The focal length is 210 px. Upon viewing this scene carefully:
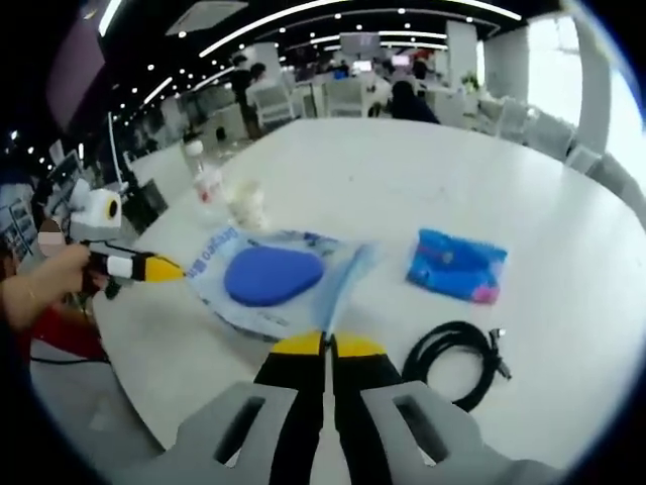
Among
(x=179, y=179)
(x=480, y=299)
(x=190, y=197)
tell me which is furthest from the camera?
(x=179, y=179)

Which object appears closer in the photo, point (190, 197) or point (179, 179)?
point (190, 197)

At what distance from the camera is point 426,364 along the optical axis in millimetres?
171

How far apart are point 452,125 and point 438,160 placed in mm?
2511

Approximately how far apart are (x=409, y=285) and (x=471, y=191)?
28.6 centimetres

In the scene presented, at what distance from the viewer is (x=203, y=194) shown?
0.342 m

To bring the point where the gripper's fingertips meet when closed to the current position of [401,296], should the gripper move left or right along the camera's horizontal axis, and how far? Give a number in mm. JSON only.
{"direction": "right", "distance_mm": 78}

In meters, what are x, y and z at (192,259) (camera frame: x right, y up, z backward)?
(-0.254, -0.038, -0.345)

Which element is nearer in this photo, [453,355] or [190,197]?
[453,355]

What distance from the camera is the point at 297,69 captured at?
278.2cm

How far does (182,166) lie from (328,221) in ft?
6.469

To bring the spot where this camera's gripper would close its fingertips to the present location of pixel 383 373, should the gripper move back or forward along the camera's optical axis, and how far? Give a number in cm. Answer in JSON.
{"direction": "back", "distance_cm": 6.2}

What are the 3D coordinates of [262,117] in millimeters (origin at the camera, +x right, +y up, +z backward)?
(-836, 1570, -2375)

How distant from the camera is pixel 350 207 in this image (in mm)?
383

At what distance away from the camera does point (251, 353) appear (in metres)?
0.213

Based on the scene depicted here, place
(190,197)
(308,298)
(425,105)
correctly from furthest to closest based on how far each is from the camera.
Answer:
(425,105) > (190,197) > (308,298)

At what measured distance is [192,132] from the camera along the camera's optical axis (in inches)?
141.52

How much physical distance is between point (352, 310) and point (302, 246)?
0.098 meters

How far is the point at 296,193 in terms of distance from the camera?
44.5cm

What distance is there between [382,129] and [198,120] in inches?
184.73

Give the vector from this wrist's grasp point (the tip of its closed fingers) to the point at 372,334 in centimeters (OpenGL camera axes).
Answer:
(3.8, -5.0, -8.7)

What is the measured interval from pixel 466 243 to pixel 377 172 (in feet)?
0.943

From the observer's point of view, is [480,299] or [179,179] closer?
[480,299]

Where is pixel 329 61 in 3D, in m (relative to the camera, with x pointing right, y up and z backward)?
(0.034, 2.867, -2.584)

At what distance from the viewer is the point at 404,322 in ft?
0.714

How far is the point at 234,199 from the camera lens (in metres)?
0.332

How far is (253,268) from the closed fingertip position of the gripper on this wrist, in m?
0.115
